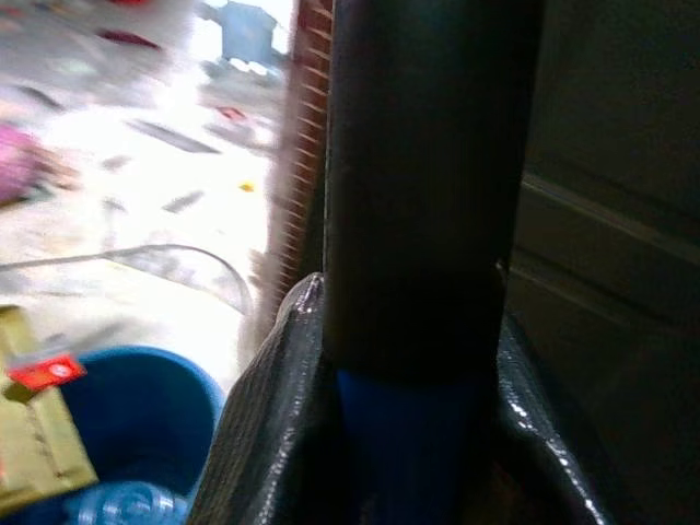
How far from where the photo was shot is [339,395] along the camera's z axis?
0.199 feet

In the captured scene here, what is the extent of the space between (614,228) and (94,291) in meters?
0.997

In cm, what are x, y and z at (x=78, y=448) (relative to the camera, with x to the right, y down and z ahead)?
(-32.0, 22.9, 52.6)

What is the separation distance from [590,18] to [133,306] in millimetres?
959

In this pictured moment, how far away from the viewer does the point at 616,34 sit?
0.398 m

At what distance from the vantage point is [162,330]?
0.950m

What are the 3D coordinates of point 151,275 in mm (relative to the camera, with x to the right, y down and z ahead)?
(-468, 46, 1056)

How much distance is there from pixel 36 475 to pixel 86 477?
0.049 m

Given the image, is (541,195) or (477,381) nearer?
(477,381)

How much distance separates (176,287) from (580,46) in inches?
36.44

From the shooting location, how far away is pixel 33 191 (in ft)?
3.834

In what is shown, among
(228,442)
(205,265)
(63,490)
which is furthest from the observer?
(205,265)

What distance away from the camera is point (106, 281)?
3.332 ft

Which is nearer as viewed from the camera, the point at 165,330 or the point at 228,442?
the point at 228,442

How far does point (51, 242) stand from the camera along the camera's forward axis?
1067 mm

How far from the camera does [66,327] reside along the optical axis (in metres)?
0.907

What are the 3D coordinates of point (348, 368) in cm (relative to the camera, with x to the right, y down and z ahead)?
(0.0, 1.6, 6.2)

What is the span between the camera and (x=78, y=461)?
1.696 ft

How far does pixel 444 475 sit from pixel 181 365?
63.1 centimetres

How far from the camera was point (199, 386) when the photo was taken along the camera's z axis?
62.2cm

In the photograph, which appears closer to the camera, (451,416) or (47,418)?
(451,416)

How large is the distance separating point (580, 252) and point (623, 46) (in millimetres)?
217

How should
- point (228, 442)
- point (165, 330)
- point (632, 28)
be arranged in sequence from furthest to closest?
1. point (165, 330)
2. point (632, 28)
3. point (228, 442)
